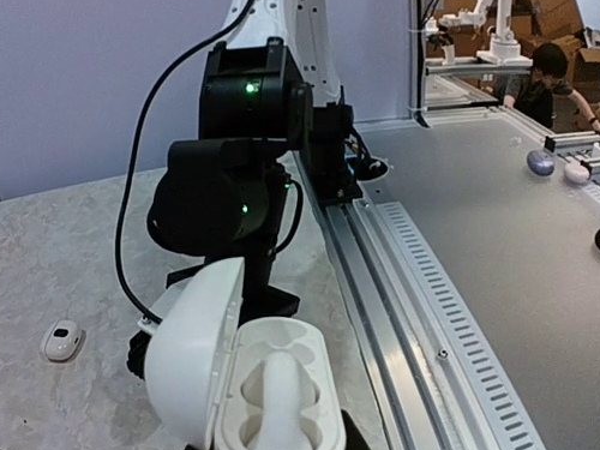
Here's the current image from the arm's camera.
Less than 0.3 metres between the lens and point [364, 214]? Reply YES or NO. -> NO.
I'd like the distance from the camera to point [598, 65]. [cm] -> About 329.1 centimetres.
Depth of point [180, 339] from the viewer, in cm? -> About 7.0 centimetres.
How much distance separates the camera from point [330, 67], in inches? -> About 20.7 inches.
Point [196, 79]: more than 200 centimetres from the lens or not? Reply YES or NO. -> NO.
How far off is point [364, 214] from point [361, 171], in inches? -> About 5.0 inches.
